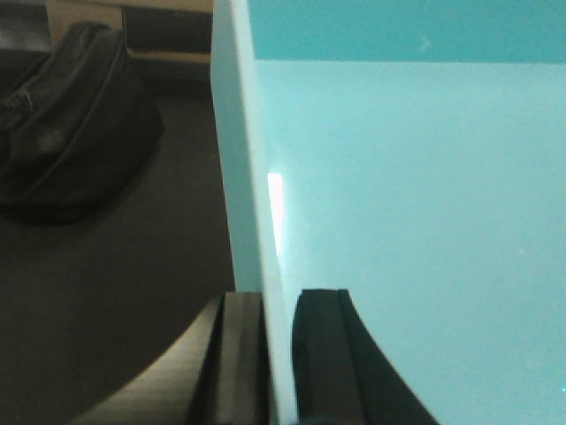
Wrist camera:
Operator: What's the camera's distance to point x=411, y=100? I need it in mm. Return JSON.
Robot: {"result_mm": 236}
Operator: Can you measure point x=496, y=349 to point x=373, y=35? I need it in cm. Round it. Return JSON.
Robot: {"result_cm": 17}
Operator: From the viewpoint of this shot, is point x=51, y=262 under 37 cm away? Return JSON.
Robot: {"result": false}
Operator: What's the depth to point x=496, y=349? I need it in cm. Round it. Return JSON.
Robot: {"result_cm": 22}
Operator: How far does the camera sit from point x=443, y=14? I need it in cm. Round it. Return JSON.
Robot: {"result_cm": 25}
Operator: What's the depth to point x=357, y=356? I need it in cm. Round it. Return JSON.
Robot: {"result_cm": 8}
